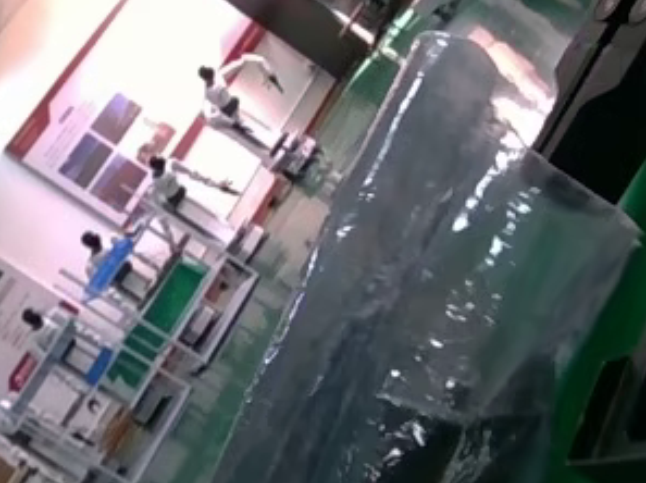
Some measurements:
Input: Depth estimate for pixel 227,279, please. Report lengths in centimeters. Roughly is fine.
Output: Maybe 795 cm.
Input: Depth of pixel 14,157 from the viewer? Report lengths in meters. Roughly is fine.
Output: Approximately 8.62 m.
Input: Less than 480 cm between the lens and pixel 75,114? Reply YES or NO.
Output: NO
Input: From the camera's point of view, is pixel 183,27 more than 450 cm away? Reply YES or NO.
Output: YES
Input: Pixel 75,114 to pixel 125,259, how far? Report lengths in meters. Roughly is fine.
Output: It comes to 2.22 m.
